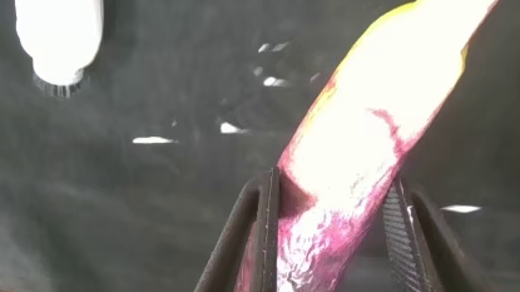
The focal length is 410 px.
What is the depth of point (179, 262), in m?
0.358
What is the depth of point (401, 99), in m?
0.103
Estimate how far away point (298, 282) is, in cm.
14.2
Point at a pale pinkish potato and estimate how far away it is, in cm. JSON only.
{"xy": [374, 109], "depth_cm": 10.6}
